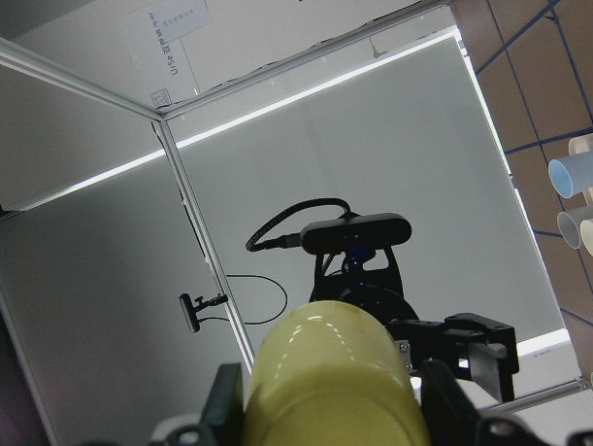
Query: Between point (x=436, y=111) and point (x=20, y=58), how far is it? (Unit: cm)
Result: Approx. 212.5 cm
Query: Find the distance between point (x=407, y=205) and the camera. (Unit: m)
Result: Approx. 2.510 m
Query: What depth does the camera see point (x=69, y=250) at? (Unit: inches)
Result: Approx. 108.3 in
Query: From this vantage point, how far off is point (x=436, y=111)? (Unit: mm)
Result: Approx. 2458 mm
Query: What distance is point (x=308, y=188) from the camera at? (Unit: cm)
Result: Approx. 257.5 cm
